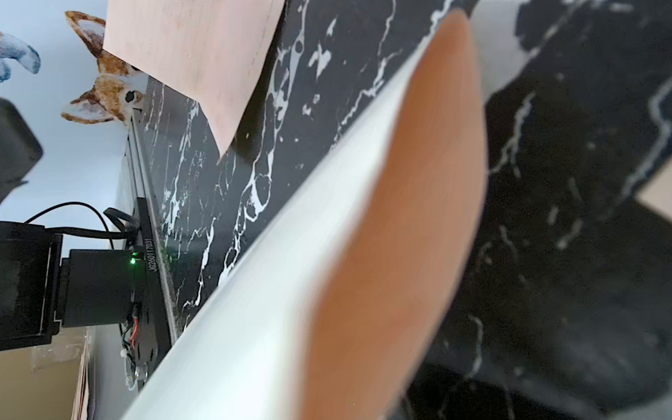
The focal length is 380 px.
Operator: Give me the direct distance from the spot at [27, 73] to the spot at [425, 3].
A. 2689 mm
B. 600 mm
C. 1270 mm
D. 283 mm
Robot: B
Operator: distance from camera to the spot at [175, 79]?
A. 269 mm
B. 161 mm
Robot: A
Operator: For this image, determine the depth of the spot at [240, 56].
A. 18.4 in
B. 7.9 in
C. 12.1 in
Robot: B
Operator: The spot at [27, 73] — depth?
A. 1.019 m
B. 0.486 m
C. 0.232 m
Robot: B
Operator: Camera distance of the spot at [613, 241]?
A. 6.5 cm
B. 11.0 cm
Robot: A
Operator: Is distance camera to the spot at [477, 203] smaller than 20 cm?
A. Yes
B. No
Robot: A
